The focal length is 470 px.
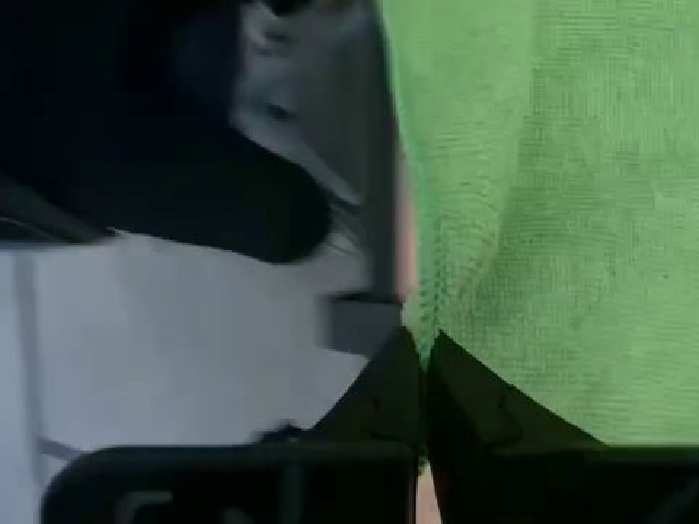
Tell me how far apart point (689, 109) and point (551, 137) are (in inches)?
1.85

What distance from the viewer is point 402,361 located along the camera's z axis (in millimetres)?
86

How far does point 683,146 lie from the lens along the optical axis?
153mm

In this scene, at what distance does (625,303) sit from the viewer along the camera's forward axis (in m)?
0.155

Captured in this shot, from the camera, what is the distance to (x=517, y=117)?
0.160m

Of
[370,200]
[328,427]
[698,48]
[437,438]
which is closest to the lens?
[328,427]

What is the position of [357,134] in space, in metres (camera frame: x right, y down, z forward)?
(0.004, -0.060, 0.224)

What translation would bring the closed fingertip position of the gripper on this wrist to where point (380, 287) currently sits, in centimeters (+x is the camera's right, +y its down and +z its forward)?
(-0.3, -0.7, 11.6)

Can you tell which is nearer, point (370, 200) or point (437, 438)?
point (437, 438)

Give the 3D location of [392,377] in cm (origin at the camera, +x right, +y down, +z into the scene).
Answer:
(0.7, 1.9, 7.8)

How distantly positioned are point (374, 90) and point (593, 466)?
0.203m

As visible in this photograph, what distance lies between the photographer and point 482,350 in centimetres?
16.0

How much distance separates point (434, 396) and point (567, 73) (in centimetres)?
13.1

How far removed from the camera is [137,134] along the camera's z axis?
273mm

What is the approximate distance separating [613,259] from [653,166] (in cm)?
3.5

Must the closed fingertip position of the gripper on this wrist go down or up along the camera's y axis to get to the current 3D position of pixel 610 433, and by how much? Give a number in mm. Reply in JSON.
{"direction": "down", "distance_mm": 38}

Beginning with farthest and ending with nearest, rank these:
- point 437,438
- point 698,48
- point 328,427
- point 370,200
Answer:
point 370,200 > point 698,48 > point 437,438 > point 328,427

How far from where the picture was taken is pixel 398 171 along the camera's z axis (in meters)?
0.214

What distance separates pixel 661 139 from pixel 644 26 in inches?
1.53

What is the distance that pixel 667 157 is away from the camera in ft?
0.506

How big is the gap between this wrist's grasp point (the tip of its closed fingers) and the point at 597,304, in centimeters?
8.3

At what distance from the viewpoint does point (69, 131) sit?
275 mm

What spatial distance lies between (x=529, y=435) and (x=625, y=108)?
0.468ft

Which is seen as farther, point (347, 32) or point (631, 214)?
point (347, 32)

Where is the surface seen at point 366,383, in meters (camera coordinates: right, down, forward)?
(0.003, 0.020, 0.077)

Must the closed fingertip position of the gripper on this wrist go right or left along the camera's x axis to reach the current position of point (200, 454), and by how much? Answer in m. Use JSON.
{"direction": "left", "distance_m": 0.029}

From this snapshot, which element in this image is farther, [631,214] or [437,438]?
[631,214]
